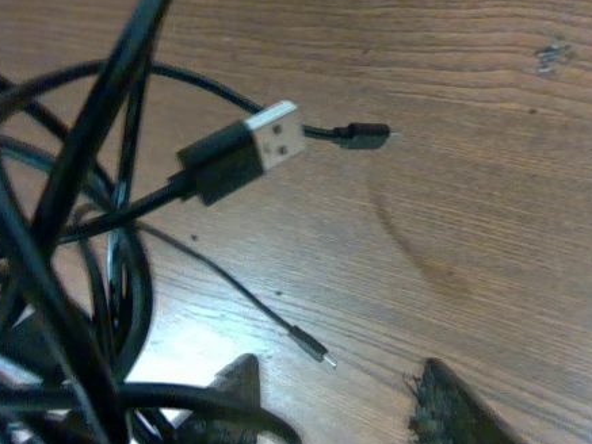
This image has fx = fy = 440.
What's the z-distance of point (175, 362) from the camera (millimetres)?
345 millimeters

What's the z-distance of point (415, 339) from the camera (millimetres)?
235 millimeters

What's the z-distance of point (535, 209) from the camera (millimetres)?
195 millimeters

